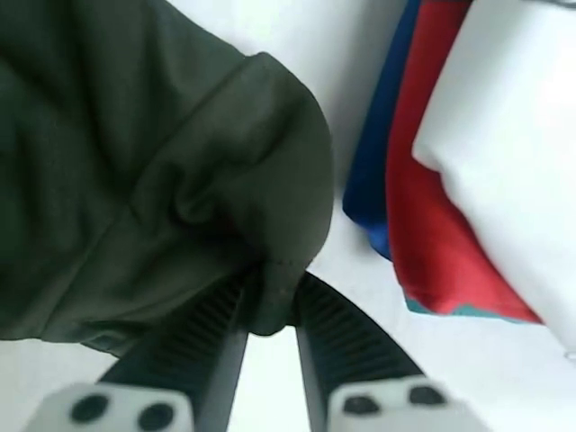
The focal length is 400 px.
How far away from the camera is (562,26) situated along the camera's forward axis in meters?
0.083

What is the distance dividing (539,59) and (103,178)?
12.9 cm

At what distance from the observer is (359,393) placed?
0.258ft

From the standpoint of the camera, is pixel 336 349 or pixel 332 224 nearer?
pixel 336 349

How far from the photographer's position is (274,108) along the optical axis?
134 millimetres

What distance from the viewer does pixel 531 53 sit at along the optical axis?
8.3 cm

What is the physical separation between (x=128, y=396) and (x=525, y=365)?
157 millimetres

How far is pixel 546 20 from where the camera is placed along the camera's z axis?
0.272ft

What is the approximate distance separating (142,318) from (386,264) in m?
0.092

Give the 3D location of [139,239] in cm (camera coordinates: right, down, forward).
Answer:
(-5.5, 0.8, 14.0)

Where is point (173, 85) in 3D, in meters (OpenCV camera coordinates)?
(-0.040, -0.042, 0.132)

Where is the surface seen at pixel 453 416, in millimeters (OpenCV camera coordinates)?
(27, 35, 71)

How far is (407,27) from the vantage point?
0.448 ft

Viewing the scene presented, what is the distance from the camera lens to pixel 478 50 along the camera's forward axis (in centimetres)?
9.0

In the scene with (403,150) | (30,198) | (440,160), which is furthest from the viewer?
(30,198)

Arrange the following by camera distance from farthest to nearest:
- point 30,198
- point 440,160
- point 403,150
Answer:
1. point 30,198
2. point 403,150
3. point 440,160

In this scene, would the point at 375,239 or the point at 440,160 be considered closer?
the point at 440,160

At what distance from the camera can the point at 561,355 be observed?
16.7 centimetres

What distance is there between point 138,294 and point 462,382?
0.131 m

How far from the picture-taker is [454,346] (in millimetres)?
164

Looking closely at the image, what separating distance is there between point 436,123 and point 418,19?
44 millimetres

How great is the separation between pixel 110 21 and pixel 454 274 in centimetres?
12.4
